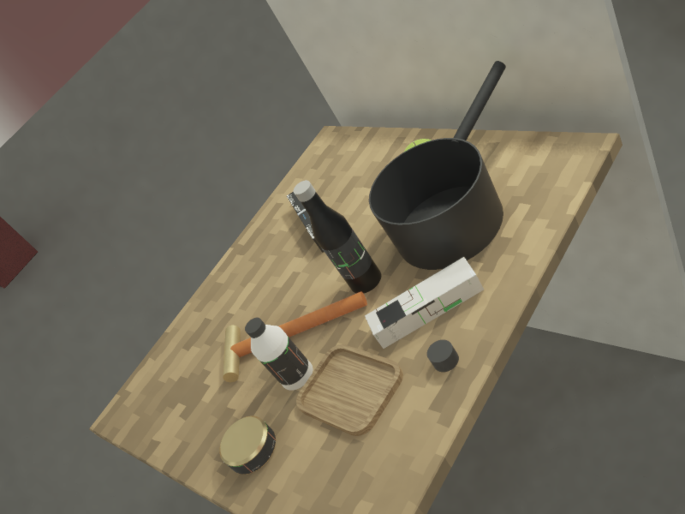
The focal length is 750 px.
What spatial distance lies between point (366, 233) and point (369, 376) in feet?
1.089

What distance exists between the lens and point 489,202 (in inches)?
47.63

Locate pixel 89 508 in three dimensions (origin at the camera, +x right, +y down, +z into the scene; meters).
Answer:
(-0.802, 0.797, 2.389)

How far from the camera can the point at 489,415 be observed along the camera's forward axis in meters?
1.934

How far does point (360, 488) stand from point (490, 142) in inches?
27.46

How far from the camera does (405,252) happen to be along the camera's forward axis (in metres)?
1.256

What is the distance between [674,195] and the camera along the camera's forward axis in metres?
2.132

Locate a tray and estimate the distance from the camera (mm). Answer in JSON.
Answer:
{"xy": [349, 389], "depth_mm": 1160}

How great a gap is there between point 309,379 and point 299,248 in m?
0.341

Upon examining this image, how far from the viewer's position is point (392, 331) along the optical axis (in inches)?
46.10

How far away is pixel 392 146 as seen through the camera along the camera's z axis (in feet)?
5.081

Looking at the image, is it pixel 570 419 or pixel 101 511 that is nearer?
pixel 570 419

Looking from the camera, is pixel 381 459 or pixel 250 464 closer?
pixel 381 459

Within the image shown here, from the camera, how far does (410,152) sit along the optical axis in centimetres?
131.4

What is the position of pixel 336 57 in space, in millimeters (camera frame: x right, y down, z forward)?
(-14, -423, 1600)

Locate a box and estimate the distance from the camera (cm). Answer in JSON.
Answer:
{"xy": [424, 302], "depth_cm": 115.9}

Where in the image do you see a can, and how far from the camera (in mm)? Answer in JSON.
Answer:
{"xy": [247, 445], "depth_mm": 1137}

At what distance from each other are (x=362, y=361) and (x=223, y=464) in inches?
10.68

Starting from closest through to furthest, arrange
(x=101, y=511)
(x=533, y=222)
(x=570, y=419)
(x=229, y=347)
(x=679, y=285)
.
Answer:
1. (x=533, y=222)
2. (x=229, y=347)
3. (x=679, y=285)
4. (x=570, y=419)
5. (x=101, y=511)

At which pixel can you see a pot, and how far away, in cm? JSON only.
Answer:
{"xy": [437, 188], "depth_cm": 136.9}

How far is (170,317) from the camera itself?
2.875 meters
